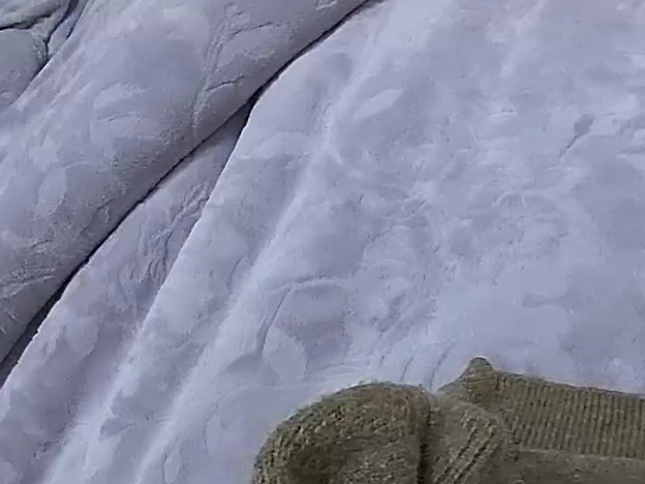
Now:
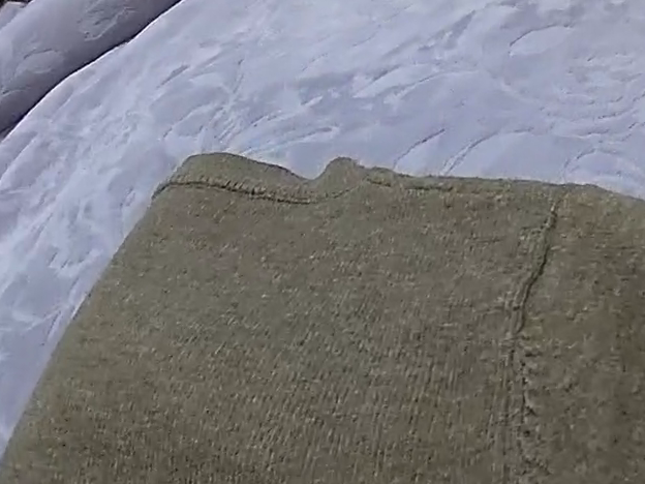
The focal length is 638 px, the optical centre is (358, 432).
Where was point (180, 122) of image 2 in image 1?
out of view
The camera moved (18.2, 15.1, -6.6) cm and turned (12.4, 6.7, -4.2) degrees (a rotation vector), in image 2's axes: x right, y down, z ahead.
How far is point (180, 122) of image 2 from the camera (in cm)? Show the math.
Same point in image 1: out of view, so can't triangulate
Depth by eye ≈ 30.2 cm
